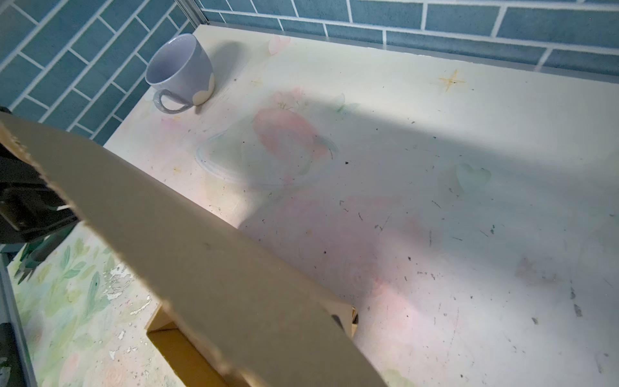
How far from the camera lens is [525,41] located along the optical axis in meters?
0.28

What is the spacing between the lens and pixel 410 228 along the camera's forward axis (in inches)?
9.79

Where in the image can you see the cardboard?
(200, 255)

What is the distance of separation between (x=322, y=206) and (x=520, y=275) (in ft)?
0.69

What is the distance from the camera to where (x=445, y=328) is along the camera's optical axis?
20.8 centimetres

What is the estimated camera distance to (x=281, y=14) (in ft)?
1.52

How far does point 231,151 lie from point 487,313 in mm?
399

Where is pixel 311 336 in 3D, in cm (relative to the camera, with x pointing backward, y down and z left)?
(-6.6, 3.8, 0.1)

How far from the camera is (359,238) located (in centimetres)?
26.3

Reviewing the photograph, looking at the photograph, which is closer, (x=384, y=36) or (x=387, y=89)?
(x=387, y=89)

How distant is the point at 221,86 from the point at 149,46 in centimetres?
31.0

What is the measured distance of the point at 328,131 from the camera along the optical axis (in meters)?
0.33

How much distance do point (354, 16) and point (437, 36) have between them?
143 mm

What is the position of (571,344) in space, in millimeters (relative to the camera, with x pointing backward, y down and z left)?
(-179, 110, -212)

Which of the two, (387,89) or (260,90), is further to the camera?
(260,90)

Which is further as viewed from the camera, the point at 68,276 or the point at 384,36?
the point at 68,276

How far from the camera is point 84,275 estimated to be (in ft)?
1.30

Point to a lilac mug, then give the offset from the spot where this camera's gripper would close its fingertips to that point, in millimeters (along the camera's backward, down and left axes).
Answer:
[181,71], offset (-288, -265, 233)

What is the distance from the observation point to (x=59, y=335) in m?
0.36
